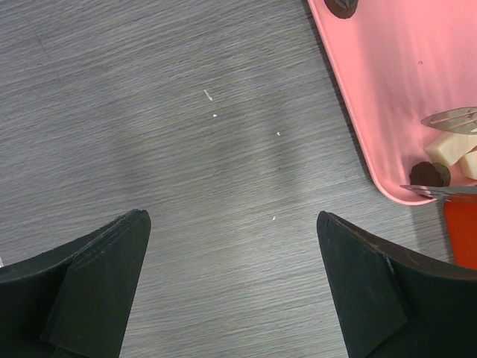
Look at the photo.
Holding the gripper in place, would the pink tray at [403, 56] need a rightward shift to come in line with it? Answer in JSON. -> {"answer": false}
If the robot moves its gripper to the left, does the gripper head away from the chocolate at [341, 11]? Answer in JSON. -> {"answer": true}
